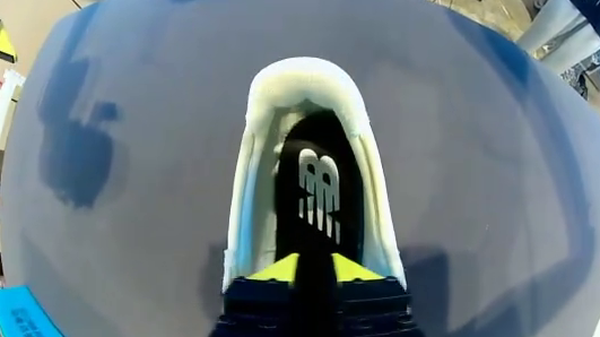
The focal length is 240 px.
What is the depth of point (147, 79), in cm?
21.2
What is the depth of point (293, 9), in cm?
23.0
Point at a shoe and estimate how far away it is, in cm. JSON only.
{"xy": [310, 186], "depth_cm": 13.6}
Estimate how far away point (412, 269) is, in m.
0.18
